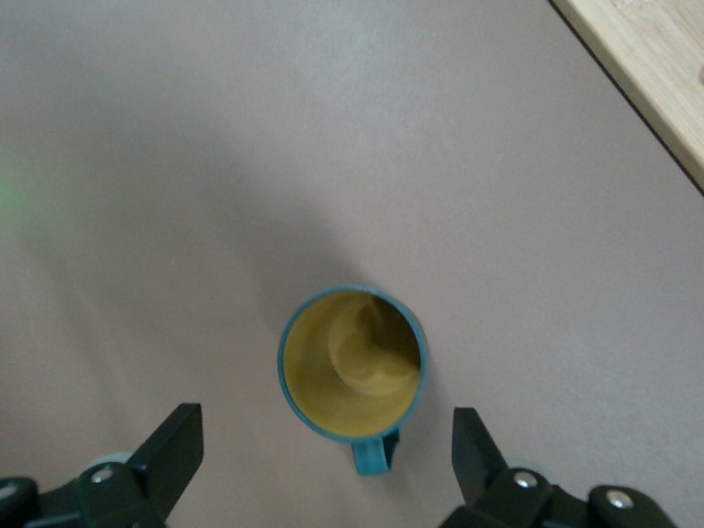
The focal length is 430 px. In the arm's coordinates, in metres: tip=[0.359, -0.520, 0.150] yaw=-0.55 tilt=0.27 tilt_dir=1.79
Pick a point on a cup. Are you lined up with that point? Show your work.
Cup: at (353, 345)
Going straight down, the gripper lands at: (382, 374)
Gap right in the picture ≈ -0.021 m
Gap up in the picture ≈ 0.021 m
Picture right, in the arm's axes = (cos(yaw), sin(yaw)) = (cos(-0.55), sin(-0.55)) = (0.853, -0.523)
Picture up, in the arm's axes = (-sin(yaw), cos(yaw)) = (0.523, 0.853)
Move = gap right * picture right + gap up * picture up = -0.021 * (0.853, -0.523) + 0.021 * (0.523, 0.853) = (-0.007, 0.029) m
New position = tip + move = (0.359, -0.520) + (-0.007, 0.029) = (0.352, -0.491) m
Distance to move = sqrt((-0.007)^2 + 0.029^2) = 0.030 m
Lined up (within 0.02 m)? 0.030 >= 0.02, so no
